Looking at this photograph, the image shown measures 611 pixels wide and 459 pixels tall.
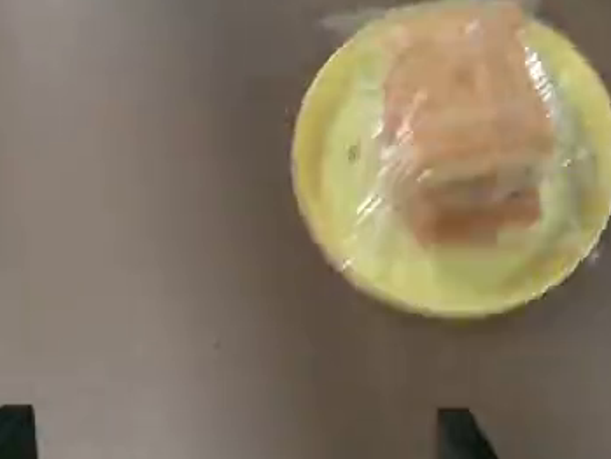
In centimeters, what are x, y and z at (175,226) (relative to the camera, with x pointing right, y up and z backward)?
(-8.2, 0.2, -42.7)

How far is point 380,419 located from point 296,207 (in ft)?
0.45

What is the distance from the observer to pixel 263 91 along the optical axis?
0.43m

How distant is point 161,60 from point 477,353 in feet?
0.88

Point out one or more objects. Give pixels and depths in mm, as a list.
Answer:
- yellow plate [344,232]: 407 mm

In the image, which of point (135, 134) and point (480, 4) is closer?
point (480, 4)

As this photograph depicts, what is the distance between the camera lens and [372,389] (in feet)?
1.34

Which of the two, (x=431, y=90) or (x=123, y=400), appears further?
(x=123, y=400)

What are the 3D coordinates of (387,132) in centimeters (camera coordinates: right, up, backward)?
(4.5, 5.3, -37.2)

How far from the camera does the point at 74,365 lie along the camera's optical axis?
1.398 ft

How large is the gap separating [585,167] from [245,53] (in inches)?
8.55

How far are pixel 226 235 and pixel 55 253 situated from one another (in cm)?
11.3

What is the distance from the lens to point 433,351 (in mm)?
409

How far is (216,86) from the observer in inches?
17.00

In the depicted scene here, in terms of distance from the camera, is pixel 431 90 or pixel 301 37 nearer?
pixel 431 90

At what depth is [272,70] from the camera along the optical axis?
1.408 ft

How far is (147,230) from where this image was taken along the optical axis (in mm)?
429

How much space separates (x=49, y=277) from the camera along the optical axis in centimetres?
43.2
